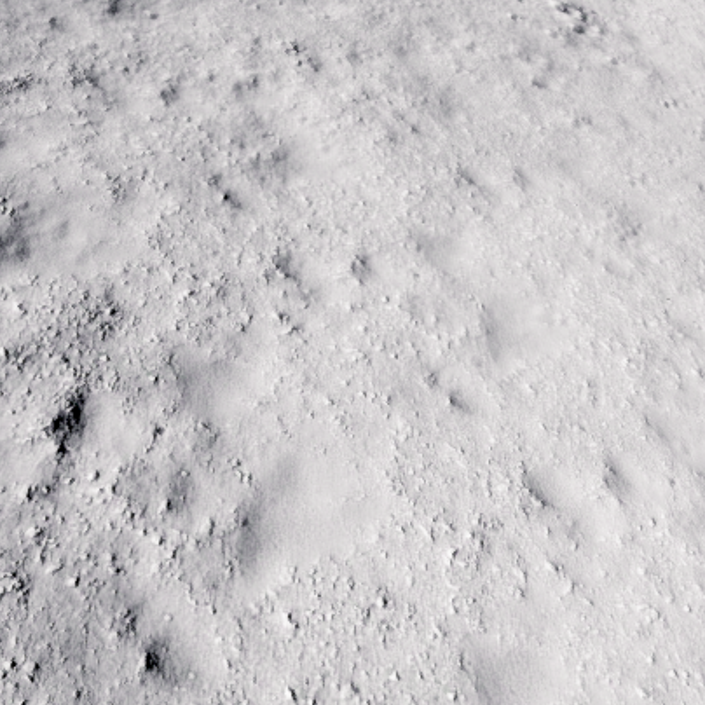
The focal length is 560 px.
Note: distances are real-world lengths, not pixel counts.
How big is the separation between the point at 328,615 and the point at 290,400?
90.4 inches

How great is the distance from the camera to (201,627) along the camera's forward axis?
4548 mm

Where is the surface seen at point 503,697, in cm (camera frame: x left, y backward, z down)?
(-134, -471, 307)

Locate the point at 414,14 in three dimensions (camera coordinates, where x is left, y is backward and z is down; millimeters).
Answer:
(-1425, -13381, -7646)

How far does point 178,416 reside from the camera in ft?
18.6

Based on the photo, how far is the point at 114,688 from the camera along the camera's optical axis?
4.07 metres

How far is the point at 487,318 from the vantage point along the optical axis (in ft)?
25.4

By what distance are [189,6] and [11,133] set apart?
501cm

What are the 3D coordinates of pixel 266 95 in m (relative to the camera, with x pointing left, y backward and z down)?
(1.45, -9.78, -4.28)

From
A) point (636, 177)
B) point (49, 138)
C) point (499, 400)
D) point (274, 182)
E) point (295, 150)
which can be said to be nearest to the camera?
point (499, 400)

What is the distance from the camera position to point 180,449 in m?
5.46

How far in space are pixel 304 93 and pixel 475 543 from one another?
8.17 meters

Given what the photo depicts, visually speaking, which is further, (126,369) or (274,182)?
(274,182)

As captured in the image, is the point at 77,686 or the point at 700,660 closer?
the point at 77,686

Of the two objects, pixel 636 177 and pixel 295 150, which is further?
pixel 636 177

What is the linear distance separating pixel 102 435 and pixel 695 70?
17679 mm

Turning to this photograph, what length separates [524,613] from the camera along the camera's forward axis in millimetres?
5236

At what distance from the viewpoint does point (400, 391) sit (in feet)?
21.7

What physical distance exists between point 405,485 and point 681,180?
31.2 ft

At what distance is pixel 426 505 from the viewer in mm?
5760

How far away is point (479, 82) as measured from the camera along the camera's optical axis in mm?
12080

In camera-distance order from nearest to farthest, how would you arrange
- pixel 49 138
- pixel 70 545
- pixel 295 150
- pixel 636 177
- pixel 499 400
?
1. pixel 70 545
2. pixel 499 400
3. pixel 49 138
4. pixel 295 150
5. pixel 636 177

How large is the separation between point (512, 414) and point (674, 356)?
3.08 m
